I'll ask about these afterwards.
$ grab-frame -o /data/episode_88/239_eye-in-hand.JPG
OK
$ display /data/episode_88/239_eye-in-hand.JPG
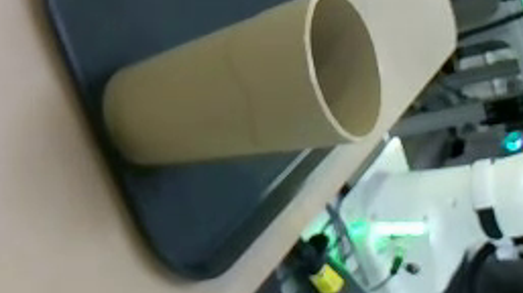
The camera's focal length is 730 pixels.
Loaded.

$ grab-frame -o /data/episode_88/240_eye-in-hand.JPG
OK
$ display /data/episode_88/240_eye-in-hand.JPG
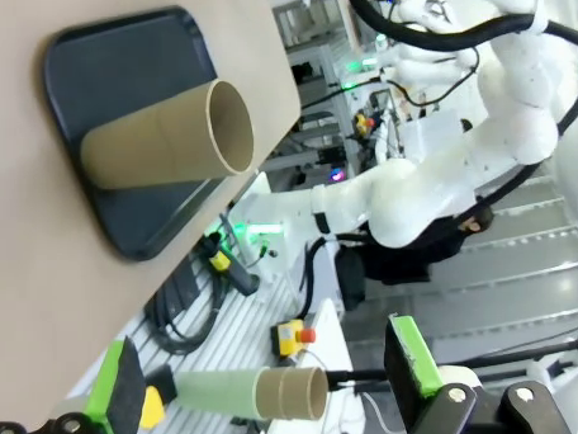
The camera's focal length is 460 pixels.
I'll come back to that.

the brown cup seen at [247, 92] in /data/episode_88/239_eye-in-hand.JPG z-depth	14.6 inches
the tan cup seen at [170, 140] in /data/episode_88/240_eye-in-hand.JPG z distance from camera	14.5 inches
